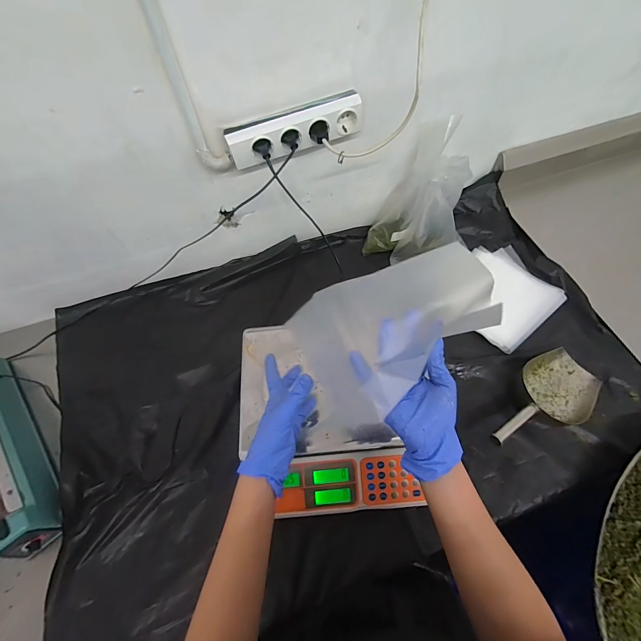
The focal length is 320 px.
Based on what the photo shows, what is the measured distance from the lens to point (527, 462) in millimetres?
580

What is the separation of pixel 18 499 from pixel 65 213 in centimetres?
48.9

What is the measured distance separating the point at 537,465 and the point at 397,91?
72.4 centimetres

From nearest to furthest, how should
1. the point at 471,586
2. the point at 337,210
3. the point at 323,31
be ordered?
the point at 471,586
the point at 323,31
the point at 337,210

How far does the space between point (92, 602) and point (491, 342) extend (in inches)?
33.14

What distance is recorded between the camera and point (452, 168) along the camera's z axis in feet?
2.10

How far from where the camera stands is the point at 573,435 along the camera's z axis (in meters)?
0.61

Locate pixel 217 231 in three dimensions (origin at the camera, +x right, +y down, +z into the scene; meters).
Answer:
(-0.236, -0.202, 0.730)

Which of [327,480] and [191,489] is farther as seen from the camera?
[191,489]

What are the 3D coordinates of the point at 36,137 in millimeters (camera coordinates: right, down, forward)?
(-427, -276, 480)

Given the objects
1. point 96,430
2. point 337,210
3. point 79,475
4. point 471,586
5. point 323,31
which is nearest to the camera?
point 471,586

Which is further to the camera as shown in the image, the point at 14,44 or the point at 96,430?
the point at 96,430

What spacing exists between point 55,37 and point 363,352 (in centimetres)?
54.8

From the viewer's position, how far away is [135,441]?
1.960 ft

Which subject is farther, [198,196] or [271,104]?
[198,196]

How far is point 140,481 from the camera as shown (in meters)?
0.58

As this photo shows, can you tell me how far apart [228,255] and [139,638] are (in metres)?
0.71

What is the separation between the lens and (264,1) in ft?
1.46

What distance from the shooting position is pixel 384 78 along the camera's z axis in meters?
0.56

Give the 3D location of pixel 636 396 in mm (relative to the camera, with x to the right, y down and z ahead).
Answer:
(618, 148, 625)

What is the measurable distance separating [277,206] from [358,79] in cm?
27.8

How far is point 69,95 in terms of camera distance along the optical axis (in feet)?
1.49

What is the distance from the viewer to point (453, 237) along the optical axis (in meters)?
0.76
